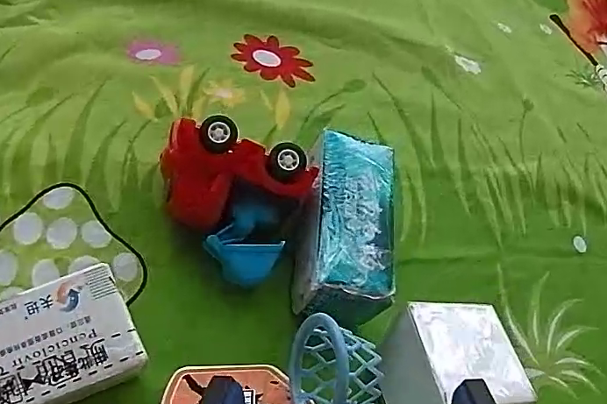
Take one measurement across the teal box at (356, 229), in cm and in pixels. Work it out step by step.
True span ≈ 3.4 cm
Endpoints: (299, 225), (393, 233)
Span in the image = sqrt((393 - 299)^2 + (233 - 225)^2) = 94 px
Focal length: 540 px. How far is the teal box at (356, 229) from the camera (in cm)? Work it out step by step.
Depth = focal length * true span / span in the image = 540 * 3.4 / 94 = 19.5 cm
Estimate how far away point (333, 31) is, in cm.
27.4
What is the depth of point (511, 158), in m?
0.29
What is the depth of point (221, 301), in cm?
18.8
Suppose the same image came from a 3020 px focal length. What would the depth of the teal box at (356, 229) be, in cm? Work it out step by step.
Depth = focal length * true span / span in the image = 3020 * 3.4 / 94 = 109.2 cm
